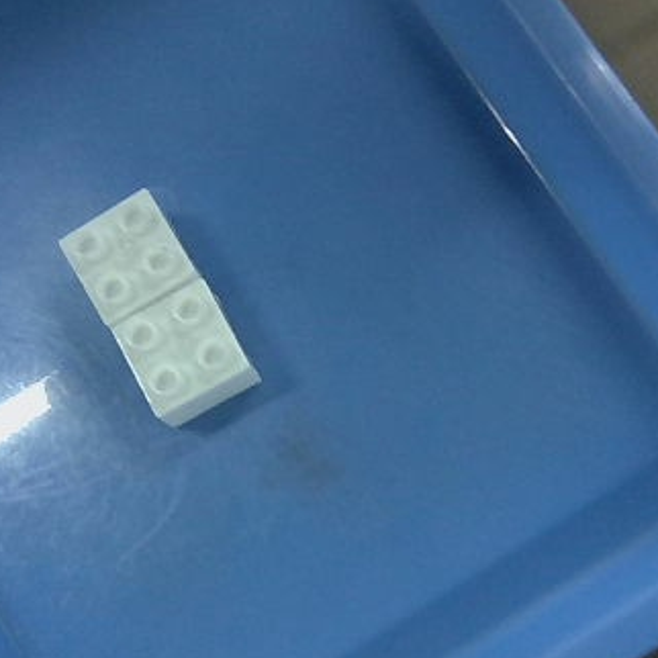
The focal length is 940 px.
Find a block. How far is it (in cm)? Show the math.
Location: (178, 346)
Opposite edges: (157, 302), (212, 404)
Apparent span = sqrt((212 - 157)^2 + (404 - 302)^2) = 116 px
True span: about 3.5 cm
Distance from the camera = focal length * true span / apparent span = 940 * 3.5 / 116 = 28.4 cm
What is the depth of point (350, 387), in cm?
29.5
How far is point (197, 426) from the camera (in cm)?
29.9
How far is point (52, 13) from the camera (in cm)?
32.1
